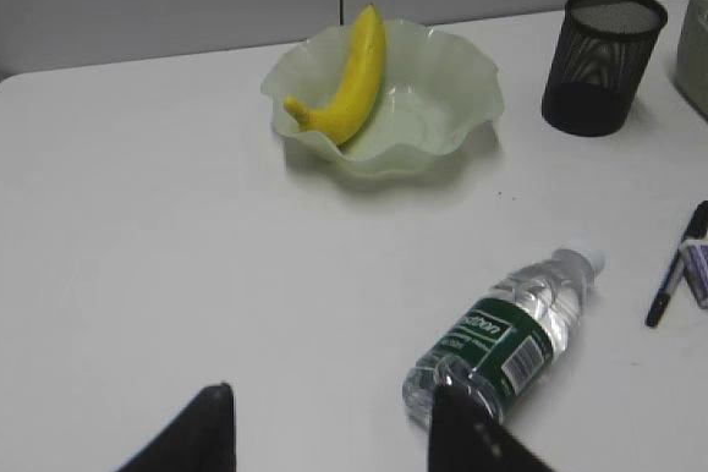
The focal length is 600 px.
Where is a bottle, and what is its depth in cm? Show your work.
Location: (512, 338)
Opposite edges: (473, 305), (543, 375)
Size in pixels = sqrt((543 - 473)^2 + (375 - 305)^2) = 99 px
Actual size: about 5.8 cm
Distance from the camera = focal length * actual size / size in pixels = 600 * 5.8 / 99 = 35.2 cm
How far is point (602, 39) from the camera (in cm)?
49.2
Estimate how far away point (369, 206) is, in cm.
51.3
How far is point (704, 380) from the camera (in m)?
0.392
